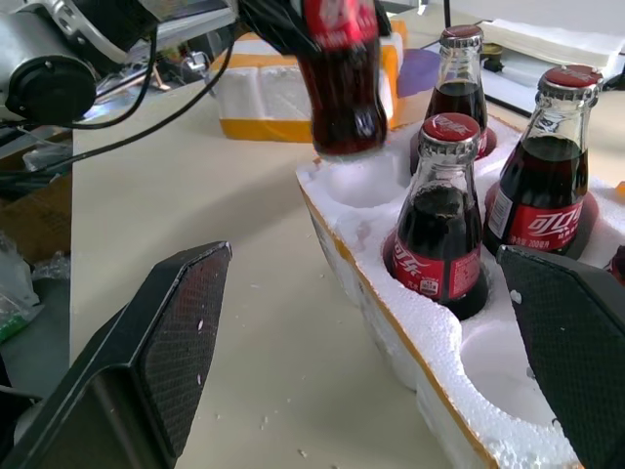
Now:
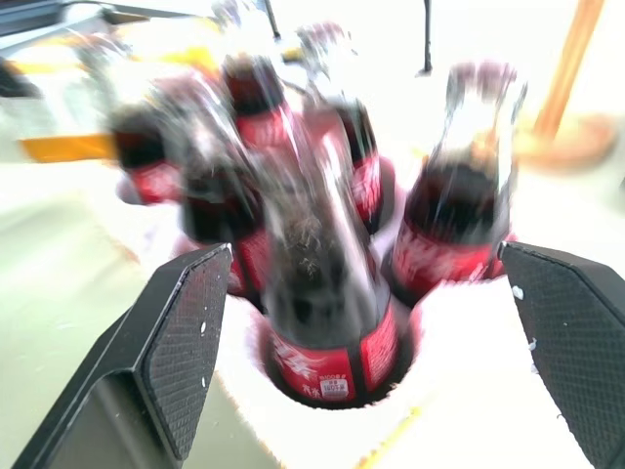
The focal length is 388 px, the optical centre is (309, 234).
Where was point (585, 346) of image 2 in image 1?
on the gripper
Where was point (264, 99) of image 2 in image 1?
hidden
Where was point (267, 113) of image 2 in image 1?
hidden
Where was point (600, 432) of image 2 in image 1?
on the gripper
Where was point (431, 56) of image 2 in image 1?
out of view
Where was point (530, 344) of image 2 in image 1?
on the gripper
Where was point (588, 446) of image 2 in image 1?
on the gripper
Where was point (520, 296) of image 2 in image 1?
on the gripper
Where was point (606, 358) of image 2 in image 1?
on the gripper
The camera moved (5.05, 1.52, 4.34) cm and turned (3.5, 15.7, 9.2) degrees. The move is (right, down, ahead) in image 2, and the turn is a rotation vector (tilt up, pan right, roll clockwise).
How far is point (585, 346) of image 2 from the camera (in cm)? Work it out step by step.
In image 1: it moves with the camera, so can't triangulate
Depth ≈ 7.0 cm
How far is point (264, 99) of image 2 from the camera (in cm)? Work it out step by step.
In image 1: hidden, so can't triangulate
Depth ≈ 25.4 cm
